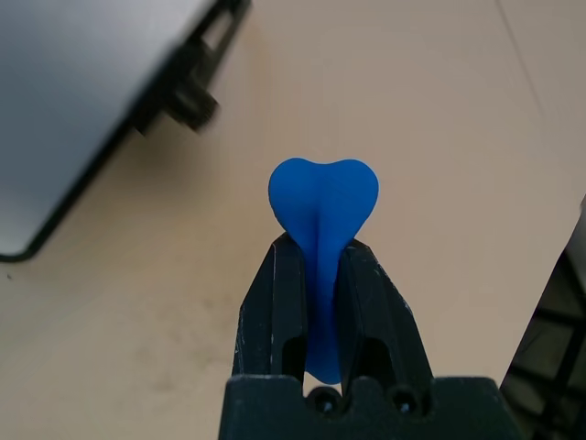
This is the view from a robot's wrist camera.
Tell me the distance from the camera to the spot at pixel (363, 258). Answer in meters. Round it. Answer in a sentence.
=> From where the picture was taken, the spot at pixel (363, 258) is about 0.11 metres away.
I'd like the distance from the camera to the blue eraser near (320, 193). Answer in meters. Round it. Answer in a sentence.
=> Seen from the camera, the blue eraser near (320, 193) lies at a depth of 0.11 metres.
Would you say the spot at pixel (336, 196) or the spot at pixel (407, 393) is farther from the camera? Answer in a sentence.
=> For the spot at pixel (336, 196) versus the spot at pixel (407, 393), the deeper object is the spot at pixel (336, 196).
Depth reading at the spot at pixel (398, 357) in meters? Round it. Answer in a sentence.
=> The camera is separated from the spot at pixel (398, 357) by 0.08 metres.
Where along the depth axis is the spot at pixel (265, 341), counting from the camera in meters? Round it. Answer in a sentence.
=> Along the camera's viewing axis, the spot at pixel (265, 341) is 0.08 metres out.
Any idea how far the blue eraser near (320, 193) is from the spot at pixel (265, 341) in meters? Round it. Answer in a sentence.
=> distance from the blue eraser near (320, 193) to the spot at pixel (265, 341) is roughly 0.05 metres
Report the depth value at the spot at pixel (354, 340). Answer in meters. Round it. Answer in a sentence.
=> The distance between the lens and the spot at pixel (354, 340) is 0.08 metres.
